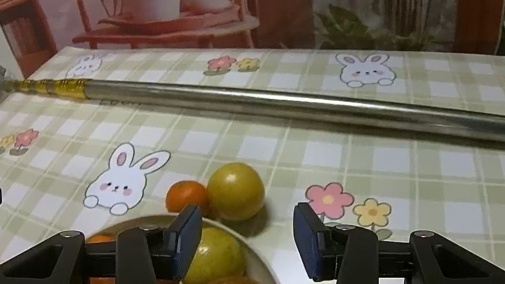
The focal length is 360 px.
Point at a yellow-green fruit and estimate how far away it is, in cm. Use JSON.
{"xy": [235, 189], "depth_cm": 27.3}
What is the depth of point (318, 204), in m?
0.296
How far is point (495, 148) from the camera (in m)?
0.298
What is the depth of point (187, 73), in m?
0.503
